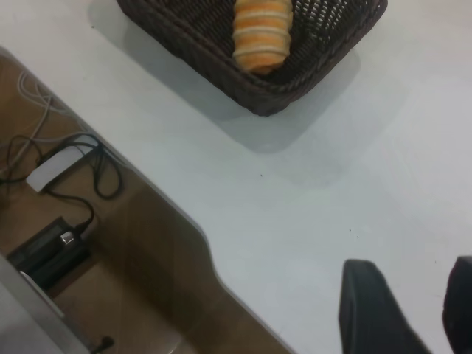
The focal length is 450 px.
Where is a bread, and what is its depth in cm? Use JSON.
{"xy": [262, 21], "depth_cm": 47.2}
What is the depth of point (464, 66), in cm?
56.3
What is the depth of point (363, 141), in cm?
50.0
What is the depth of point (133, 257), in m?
1.285
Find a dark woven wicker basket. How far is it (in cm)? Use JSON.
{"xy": [320, 46], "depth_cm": 53.6}
